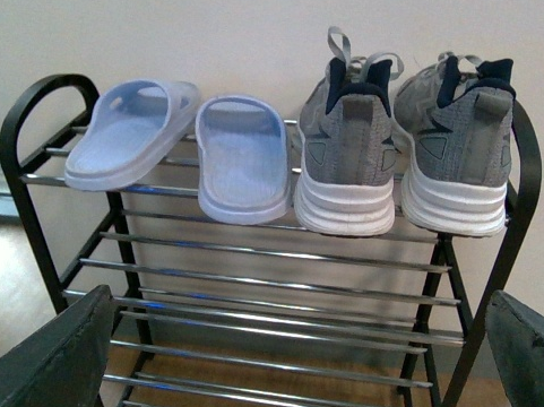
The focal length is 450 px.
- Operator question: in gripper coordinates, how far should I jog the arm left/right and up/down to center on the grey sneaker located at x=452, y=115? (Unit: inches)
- 4.8 in to the right, then 1.4 in down
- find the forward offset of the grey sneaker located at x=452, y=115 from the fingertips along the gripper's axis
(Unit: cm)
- 22.5 cm
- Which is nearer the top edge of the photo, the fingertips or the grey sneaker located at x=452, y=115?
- the grey sneaker located at x=452, y=115
